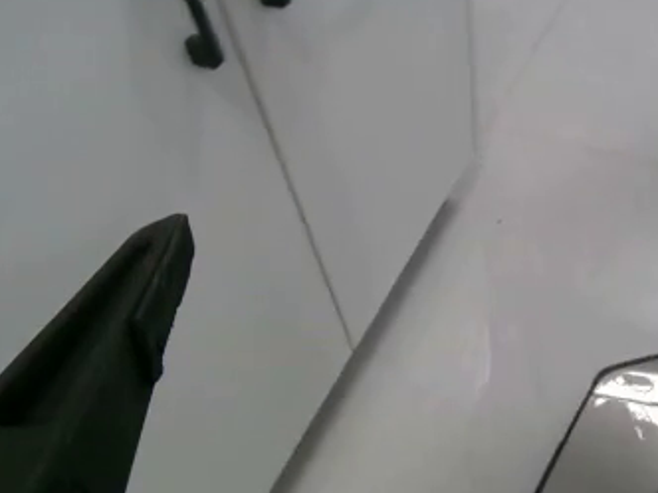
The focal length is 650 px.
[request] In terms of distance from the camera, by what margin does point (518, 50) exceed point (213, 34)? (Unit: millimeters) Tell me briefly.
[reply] Behind point (213, 34), at a greater camera distance, sits point (518, 50), by 894mm.
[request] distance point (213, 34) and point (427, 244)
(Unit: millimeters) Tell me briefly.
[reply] Between point (213, 34) and point (427, 244), the distance is 684mm.
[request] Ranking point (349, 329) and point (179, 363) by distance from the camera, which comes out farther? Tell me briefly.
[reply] Of point (349, 329) and point (179, 363), the one with the larger depth is point (349, 329).
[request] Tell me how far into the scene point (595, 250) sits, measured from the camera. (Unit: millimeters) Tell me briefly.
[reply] The camera sees point (595, 250) at a depth of 982mm.
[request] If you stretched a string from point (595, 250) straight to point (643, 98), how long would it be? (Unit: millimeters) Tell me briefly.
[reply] The 3D distance between point (595, 250) and point (643, 98) comes to 372mm.
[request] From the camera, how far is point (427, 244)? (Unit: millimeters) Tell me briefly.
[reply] Along the camera's viewing axis, point (427, 244) is 1071mm out.
